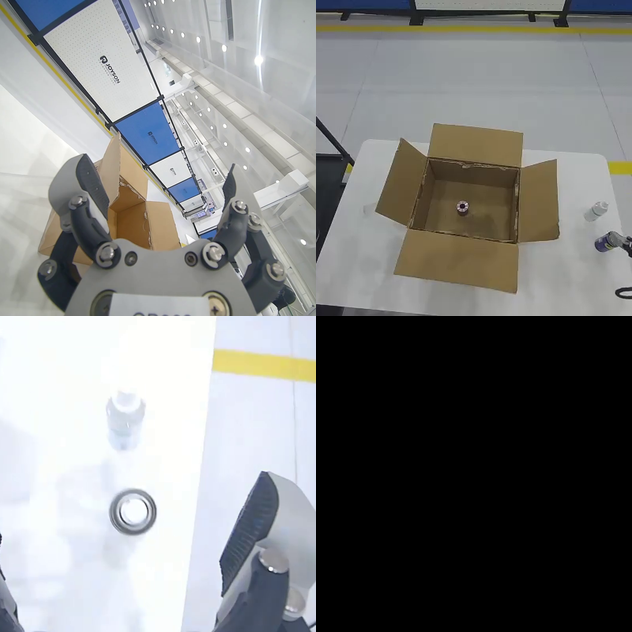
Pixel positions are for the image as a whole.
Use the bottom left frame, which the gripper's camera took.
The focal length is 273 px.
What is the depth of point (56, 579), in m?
0.322
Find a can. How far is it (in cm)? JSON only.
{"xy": [133, 509], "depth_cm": 33.4}
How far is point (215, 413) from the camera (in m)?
0.988
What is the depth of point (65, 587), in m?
0.321
